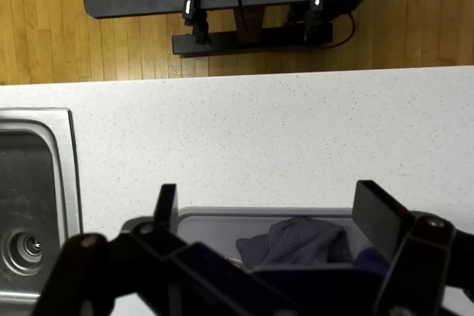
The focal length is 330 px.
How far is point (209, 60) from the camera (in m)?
1.380
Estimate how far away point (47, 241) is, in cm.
76.6
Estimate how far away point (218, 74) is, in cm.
138.3
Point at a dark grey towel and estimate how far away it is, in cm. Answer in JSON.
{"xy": [304, 241], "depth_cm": 49.4}
